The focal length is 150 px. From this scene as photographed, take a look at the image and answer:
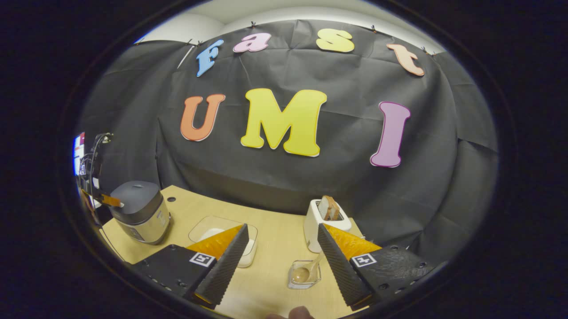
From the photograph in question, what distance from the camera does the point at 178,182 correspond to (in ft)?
2.724

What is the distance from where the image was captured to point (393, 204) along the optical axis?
19.72 inches

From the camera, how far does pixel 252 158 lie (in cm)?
62.3

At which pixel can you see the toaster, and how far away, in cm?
[317, 220], 41.4 cm

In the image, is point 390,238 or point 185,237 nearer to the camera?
point 185,237

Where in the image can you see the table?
(275, 248)

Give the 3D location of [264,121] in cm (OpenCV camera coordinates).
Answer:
(-6.6, -24.0, 56.1)

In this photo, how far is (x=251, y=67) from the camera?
0.508 metres

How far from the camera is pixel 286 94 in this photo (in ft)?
1.644

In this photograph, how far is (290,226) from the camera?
594 millimetres

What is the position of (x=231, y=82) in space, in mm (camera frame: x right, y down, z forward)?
(-244, -511, 563)

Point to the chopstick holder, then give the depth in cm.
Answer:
[305,274], 27.8 cm

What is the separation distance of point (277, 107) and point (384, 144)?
442 mm

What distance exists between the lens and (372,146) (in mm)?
450

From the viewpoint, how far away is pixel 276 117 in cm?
54.1

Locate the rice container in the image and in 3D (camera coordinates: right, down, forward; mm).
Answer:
(249, 253), at (-96, 278, 374)

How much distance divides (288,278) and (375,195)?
500 millimetres

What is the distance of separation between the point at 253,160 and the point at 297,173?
200 mm

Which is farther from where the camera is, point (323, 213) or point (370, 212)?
point (370, 212)

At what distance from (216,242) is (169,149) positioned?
0.997 metres
